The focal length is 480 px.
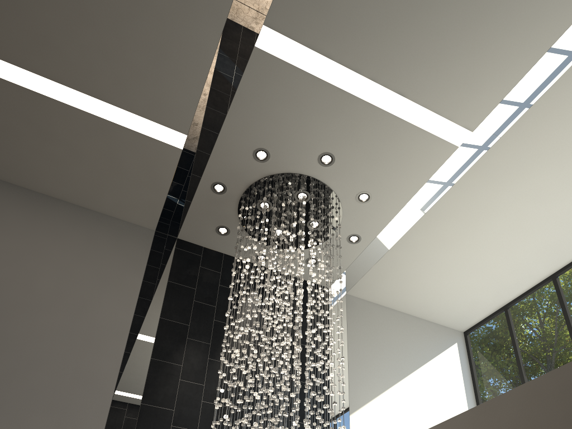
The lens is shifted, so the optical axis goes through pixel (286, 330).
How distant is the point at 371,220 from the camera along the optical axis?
19.9 feet

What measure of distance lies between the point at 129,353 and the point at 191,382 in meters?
0.77

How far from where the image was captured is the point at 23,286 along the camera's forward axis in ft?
17.2

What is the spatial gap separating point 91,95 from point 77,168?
1.01m

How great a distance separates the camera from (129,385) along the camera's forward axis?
5244 millimetres

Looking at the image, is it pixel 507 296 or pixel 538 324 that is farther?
pixel 507 296

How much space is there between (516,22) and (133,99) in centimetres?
356

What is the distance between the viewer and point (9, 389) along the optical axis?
4714mm

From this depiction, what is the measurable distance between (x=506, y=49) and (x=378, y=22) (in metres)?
1.18

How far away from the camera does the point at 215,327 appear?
6.07m

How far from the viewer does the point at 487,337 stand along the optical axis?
764 centimetres

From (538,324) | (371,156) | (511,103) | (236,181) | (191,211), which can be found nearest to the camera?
(511,103)

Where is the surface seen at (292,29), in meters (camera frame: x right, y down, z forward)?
(0.06, -2.61, 4.18)

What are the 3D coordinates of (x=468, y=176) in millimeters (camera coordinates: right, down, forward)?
(2049, -1730, 5411)

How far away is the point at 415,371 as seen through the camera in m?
7.22

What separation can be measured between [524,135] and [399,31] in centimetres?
177

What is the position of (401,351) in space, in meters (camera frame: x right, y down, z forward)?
(1.76, 0.32, 7.30)

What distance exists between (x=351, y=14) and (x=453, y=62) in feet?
3.42

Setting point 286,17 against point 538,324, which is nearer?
point 286,17

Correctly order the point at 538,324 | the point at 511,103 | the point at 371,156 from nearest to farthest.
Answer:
1. the point at 511,103
2. the point at 371,156
3. the point at 538,324

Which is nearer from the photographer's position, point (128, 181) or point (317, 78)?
point (317, 78)

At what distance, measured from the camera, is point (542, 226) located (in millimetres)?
6011

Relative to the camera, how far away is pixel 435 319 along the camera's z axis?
7853mm
